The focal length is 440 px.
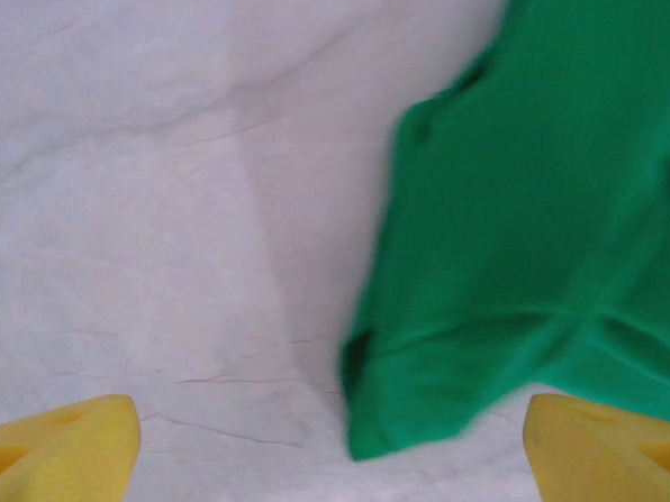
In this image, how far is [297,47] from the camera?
18.1cm

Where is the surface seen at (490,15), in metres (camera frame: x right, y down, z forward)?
(0.065, -0.098, 0.183)

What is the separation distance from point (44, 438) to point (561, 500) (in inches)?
3.59

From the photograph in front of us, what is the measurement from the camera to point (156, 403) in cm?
17.6

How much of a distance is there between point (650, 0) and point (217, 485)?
233mm

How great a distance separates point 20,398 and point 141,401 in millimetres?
49

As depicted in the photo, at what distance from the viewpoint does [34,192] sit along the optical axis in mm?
177

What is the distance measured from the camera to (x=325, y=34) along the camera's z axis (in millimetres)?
181

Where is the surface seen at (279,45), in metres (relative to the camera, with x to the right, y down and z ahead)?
(-0.023, -0.085, 0.181)

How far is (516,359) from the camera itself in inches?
5.76

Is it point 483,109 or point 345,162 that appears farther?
point 345,162

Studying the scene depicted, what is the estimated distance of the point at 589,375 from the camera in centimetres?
15.4

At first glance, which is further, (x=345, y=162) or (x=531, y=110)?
(x=345, y=162)

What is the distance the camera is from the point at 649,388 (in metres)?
0.152

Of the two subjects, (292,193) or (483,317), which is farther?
(292,193)

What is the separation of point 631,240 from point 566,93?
0.052 m

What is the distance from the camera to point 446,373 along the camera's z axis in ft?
0.492

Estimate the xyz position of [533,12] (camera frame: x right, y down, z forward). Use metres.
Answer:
(0.065, -0.079, 0.146)

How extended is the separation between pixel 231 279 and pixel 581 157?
133 millimetres

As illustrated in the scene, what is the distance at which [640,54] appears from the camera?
14.2cm

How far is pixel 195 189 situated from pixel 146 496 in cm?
12.6
